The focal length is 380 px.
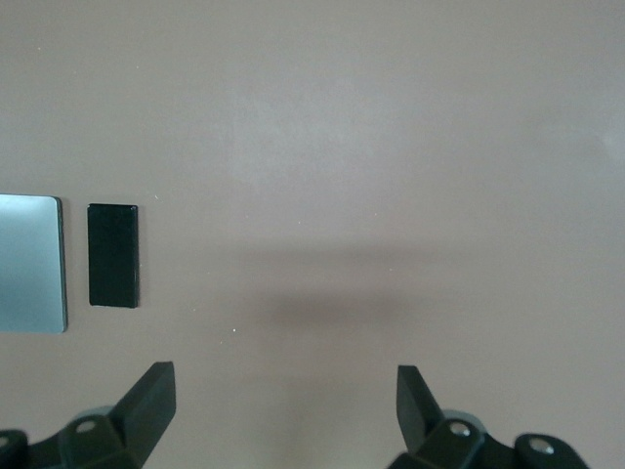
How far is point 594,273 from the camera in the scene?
1.873 ft

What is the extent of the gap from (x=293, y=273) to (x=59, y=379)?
1.368ft

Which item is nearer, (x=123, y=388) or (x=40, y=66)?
(x=40, y=66)

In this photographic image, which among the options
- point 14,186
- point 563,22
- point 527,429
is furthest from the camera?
point 527,429

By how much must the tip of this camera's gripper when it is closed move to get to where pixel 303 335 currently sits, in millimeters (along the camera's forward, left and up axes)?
(423, 7, -95)

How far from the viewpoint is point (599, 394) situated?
0.596 metres

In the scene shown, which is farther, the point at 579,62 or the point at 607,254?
the point at 607,254

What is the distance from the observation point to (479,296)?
577mm

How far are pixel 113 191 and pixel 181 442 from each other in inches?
16.38

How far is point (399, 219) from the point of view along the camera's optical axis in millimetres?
562

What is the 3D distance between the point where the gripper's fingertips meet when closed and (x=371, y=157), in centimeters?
43.4

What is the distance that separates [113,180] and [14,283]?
0.224 m

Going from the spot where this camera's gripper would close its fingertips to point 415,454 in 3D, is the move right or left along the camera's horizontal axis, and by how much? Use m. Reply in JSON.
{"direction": "right", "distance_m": 0.036}

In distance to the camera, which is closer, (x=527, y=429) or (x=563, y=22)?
(x=563, y=22)

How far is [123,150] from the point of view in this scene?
1.810 feet

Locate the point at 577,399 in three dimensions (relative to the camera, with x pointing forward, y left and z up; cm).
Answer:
(59.8, -42.0, -26.1)

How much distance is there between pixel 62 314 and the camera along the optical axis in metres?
0.579

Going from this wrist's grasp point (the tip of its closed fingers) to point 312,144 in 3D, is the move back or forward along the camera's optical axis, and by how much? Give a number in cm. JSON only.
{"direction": "forward", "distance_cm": 38.5}

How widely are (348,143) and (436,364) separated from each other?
0.369 meters

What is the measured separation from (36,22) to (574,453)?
724 millimetres

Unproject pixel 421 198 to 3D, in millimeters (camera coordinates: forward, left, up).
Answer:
(558, -157, 55)

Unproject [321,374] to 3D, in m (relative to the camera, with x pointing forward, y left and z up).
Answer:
(0.596, -0.011, -0.219)

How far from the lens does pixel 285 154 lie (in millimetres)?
551

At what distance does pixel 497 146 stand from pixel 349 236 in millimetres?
253

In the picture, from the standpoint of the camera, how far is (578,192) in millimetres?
555

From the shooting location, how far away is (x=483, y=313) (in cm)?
58.0

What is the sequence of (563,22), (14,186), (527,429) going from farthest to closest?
(527,429), (14,186), (563,22)
